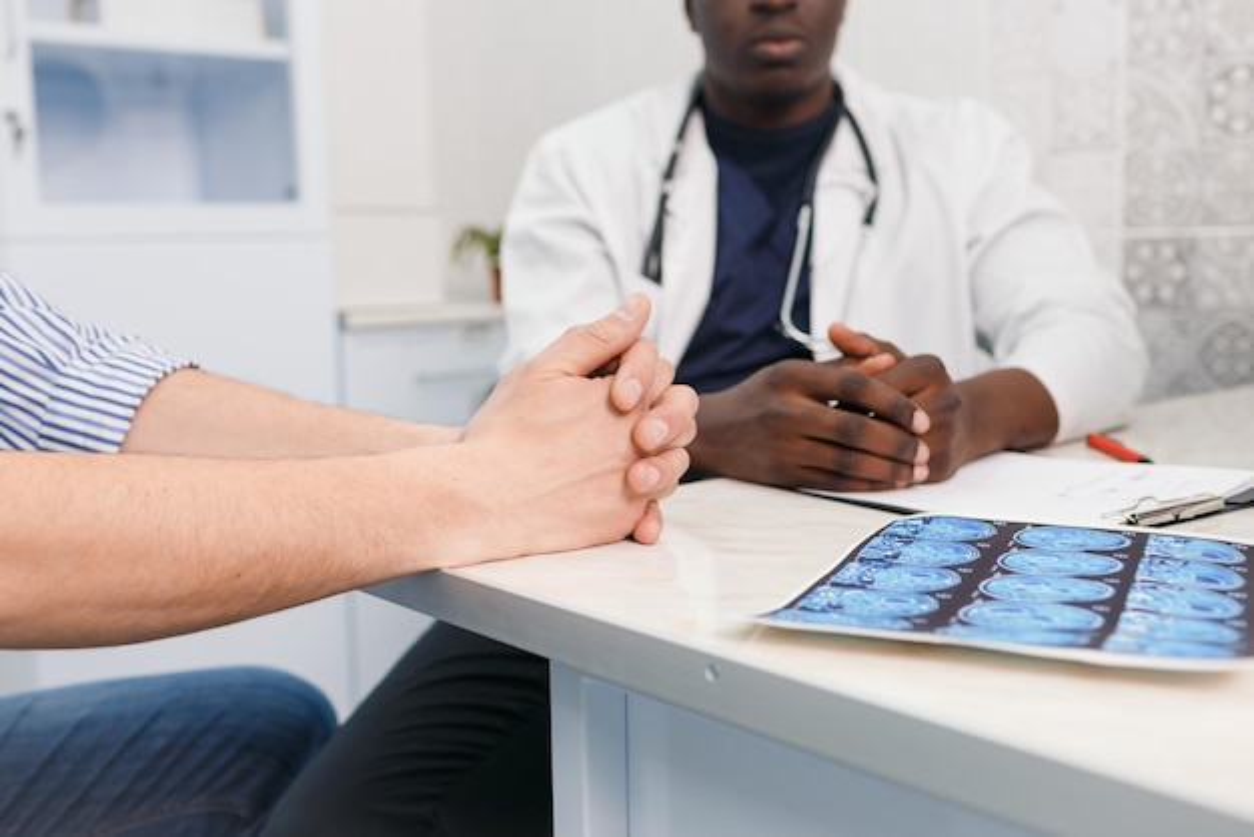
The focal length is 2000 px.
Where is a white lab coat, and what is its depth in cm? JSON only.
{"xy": [880, 283], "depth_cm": 166.8}
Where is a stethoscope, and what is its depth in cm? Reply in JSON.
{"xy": [802, 213], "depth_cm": 166.4}
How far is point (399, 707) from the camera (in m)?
1.301
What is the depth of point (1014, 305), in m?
1.619
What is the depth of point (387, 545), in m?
1.064
